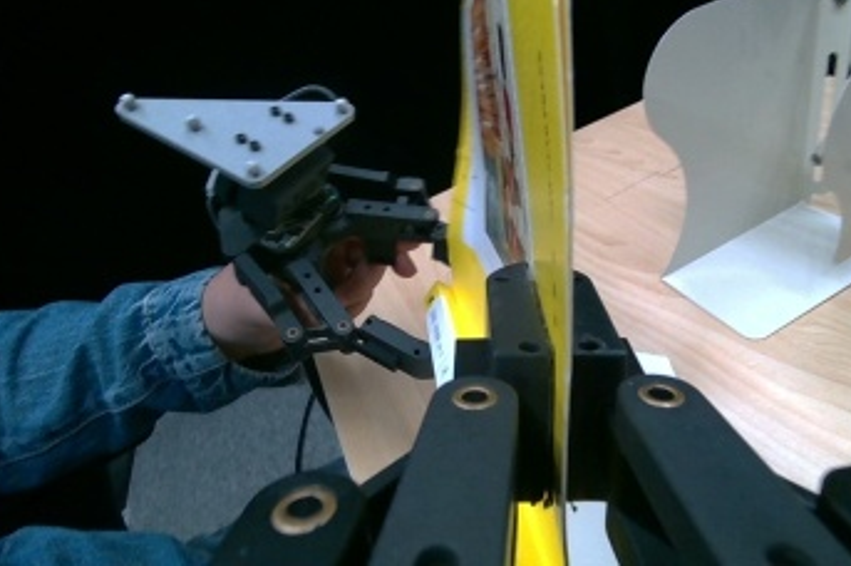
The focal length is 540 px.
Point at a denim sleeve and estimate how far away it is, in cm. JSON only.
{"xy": [78, 368], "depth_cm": 32.5}
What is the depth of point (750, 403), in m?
0.29
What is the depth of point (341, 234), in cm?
28.6
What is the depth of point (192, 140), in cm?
22.9
